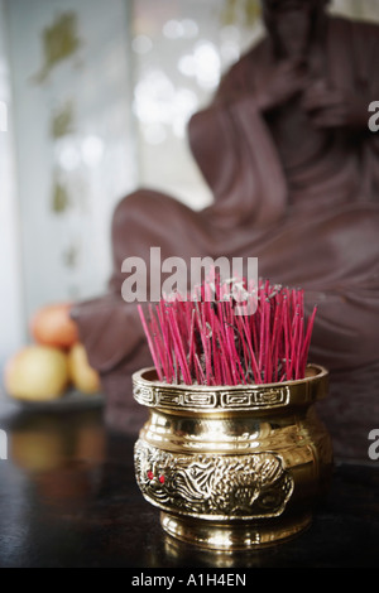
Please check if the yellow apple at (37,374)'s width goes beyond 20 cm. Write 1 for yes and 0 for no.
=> 0
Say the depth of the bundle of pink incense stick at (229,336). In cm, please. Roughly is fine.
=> 66 cm.
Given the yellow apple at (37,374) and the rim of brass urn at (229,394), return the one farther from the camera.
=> The yellow apple lies farther out.
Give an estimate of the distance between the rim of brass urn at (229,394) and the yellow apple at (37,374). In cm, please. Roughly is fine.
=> Best guess: 55 cm.
